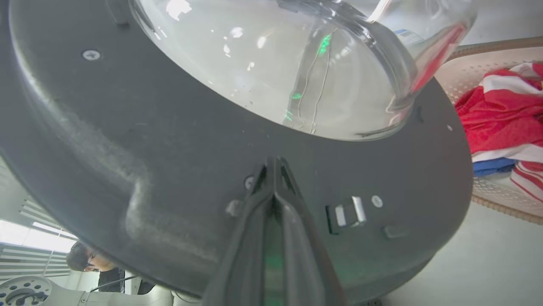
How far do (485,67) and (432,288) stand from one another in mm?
479

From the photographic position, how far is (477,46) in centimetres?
34.0

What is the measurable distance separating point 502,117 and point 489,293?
330 millimetres

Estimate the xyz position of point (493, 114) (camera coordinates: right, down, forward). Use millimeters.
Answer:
(381, -58, 339)

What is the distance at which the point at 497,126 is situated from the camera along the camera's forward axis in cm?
33.4

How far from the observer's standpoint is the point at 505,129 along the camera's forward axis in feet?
1.069

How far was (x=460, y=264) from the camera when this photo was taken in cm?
42.1

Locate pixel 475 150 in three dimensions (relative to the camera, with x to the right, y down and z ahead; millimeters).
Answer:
(368, 3, 360)

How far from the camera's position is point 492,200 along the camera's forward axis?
0.392 metres

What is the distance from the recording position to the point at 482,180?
387 mm

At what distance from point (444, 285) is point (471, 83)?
0.433 metres

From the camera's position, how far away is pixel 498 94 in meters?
0.331

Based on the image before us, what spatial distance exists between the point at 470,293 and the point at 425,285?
96 millimetres

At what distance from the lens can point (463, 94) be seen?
411 mm

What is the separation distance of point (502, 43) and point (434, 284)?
500 mm

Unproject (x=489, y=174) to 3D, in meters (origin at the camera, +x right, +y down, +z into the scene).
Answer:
(0.408, 0.047, 0.371)

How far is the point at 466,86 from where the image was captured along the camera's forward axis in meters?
0.411
